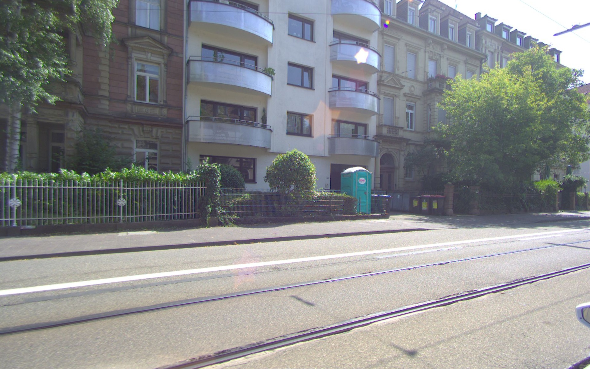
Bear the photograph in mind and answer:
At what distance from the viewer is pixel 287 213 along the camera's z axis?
1223 centimetres

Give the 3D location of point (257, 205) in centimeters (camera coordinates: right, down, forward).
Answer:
(-157, 72, 1195)

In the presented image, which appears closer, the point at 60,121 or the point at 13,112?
the point at 13,112

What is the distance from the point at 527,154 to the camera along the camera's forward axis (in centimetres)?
2051

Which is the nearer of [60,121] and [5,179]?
[5,179]

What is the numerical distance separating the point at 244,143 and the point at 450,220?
11215 millimetres

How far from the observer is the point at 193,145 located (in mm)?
15832

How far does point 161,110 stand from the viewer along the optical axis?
1515 cm

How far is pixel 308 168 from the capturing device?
41.4 ft

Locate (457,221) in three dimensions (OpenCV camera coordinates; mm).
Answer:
(7499, 1553, 14171)

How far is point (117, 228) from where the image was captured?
29.2 feet

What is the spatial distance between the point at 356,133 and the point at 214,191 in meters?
13.4

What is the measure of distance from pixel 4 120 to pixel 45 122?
1.31 meters

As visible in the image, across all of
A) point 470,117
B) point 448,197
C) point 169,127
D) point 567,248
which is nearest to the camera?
point 567,248

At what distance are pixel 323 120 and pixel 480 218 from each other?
10364 mm

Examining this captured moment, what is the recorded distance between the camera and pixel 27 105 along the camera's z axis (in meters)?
11.2

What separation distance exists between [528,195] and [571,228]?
10.6 m

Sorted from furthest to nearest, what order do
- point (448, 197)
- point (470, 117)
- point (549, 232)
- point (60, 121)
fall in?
1. point (470, 117)
2. point (448, 197)
3. point (60, 121)
4. point (549, 232)

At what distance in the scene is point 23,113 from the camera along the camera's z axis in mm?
11152

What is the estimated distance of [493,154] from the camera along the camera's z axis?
700 inches

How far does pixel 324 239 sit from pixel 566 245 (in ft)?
21.1

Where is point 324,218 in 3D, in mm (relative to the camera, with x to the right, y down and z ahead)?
(1142, 1306, 12880)

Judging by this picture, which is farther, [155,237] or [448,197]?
[448,197]
